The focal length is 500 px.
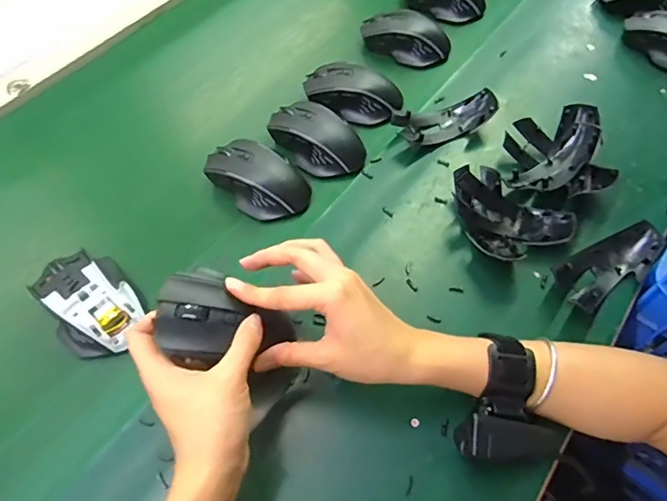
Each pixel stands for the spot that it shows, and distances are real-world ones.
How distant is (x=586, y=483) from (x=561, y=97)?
25.74 inches

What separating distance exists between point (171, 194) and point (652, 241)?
0.792 meters

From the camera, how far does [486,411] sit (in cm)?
35.8

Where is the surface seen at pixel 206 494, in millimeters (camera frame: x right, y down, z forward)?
(-77, 148, 301)

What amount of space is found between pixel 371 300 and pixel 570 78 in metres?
0.452

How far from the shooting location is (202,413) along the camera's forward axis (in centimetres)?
32.3

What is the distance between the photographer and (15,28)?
71.1 cm

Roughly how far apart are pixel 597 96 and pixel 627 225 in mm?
211

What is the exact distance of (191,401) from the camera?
327 millimetres

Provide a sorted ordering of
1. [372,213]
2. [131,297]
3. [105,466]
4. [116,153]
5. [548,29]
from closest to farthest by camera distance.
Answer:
[105,466], [131,297], [372,213], [548,29], [116,153]

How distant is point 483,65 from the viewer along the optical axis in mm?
634

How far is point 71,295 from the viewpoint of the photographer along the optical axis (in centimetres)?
44.2

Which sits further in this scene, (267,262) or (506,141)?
(506,141)

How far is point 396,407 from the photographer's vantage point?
0.412m

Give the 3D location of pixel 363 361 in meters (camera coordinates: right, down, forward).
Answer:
(0.022, 0.080, 0.354)

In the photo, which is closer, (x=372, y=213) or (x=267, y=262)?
(x=267, y=262)

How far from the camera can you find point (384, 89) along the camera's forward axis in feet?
1.908

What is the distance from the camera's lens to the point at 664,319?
1.538 feet

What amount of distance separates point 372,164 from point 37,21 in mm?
531

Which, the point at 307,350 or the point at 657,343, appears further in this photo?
the point at 657,343

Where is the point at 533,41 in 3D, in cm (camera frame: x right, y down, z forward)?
(26.8, -27.8, 66.0)

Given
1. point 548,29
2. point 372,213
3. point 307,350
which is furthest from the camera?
point 548,29

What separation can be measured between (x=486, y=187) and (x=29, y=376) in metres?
0.776
